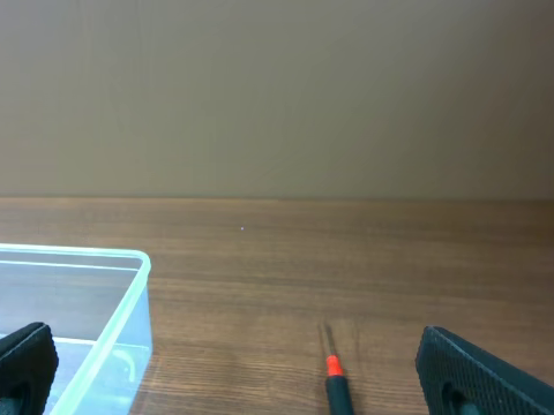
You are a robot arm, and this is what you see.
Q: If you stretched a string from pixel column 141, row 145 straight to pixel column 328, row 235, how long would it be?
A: 0.341 m
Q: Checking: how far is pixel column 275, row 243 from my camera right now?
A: 0.507 m
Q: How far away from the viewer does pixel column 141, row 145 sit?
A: 0.611 m
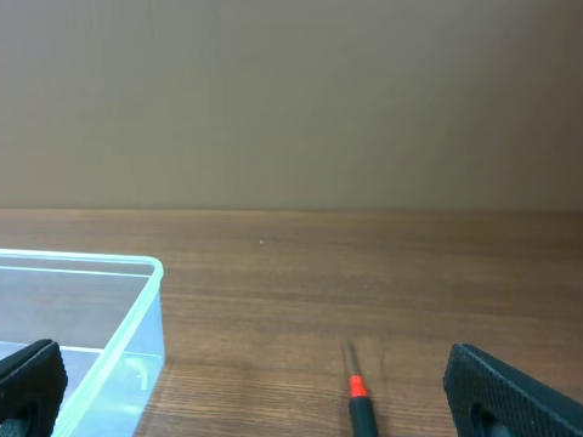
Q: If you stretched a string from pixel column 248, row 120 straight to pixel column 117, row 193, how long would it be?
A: 0.260 m
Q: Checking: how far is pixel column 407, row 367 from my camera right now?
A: 0.345 m
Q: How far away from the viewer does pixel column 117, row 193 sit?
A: 0.646 m
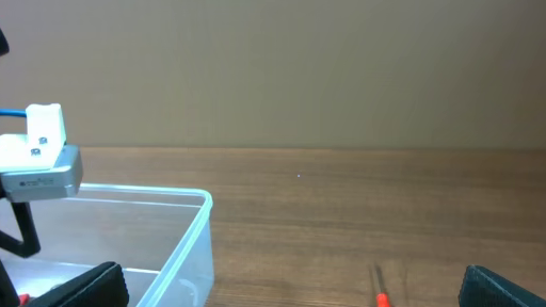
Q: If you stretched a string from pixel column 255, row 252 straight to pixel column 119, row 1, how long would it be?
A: 0.479 m
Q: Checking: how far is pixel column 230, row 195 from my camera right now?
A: 0.506 m
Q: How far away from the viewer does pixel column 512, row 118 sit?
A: 0.564 m
